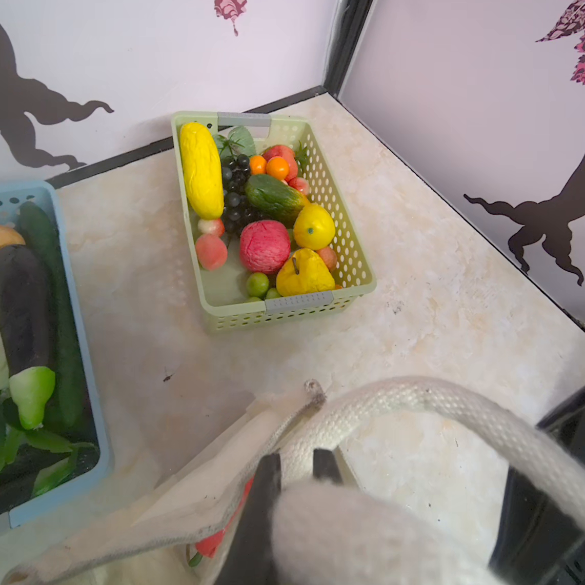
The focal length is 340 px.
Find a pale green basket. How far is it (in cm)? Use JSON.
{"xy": [223, 295], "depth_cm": 44.4}
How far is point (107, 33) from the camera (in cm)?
43.2
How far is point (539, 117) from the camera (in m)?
0.55
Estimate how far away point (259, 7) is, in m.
0.56
